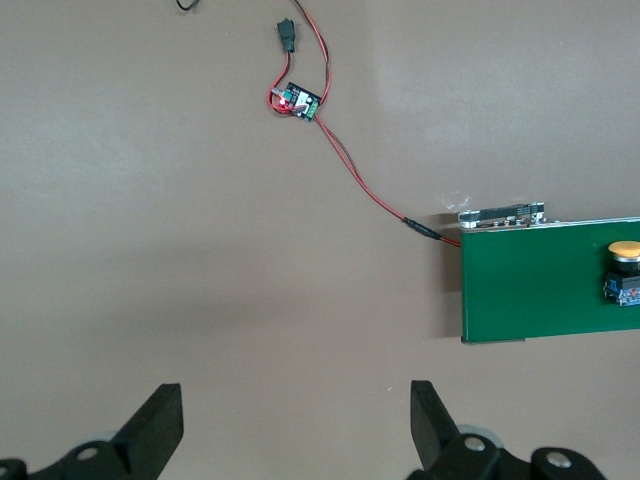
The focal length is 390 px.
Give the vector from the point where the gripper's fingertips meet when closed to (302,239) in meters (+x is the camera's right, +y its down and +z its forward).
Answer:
(-0.019, -0.069, 0.397)

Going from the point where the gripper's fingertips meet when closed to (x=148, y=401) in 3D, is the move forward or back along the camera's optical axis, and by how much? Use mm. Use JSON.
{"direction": "back", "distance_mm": 31}

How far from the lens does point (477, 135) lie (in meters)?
0.53

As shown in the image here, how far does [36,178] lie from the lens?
0.55 m

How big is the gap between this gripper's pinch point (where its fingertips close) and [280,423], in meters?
0.51

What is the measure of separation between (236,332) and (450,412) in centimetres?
35.9

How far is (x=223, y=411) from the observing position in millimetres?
612

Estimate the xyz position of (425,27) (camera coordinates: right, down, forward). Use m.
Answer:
(0.135, -0.287, 0.508)

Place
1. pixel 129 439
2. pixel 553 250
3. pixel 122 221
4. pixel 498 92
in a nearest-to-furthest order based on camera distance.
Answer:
pixel 129 439
pixel 553 250
pixel 498 92
pixel 122 221

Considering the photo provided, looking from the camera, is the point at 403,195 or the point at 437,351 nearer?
the point at 403,195

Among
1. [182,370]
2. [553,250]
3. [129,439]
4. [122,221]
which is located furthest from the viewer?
[182,370]

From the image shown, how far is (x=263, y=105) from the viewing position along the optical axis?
1.730 ft

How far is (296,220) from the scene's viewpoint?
0.56 m

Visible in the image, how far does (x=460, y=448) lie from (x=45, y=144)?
63.9 centimetres

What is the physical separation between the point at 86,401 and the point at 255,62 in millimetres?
578

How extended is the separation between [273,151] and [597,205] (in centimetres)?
46.8

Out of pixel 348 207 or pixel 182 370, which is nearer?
pixel 348 207

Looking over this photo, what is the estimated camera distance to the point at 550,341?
588 millimetres

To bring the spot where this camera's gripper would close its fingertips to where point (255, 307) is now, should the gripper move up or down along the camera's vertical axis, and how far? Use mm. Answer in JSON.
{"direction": "down", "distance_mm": 32}

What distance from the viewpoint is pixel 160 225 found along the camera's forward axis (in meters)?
0.56

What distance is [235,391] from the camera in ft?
1.99

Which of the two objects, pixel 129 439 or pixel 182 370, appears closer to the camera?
pixel 129 439

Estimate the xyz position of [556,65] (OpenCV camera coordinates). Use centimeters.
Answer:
(31.3, -24.0, 51.5)

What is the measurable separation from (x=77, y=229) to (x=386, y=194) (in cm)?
45.0

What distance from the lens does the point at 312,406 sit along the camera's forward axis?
0.61m

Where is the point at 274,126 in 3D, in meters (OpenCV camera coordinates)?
(-0.067, -0.162, 0.533)

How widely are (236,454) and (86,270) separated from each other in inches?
14.68
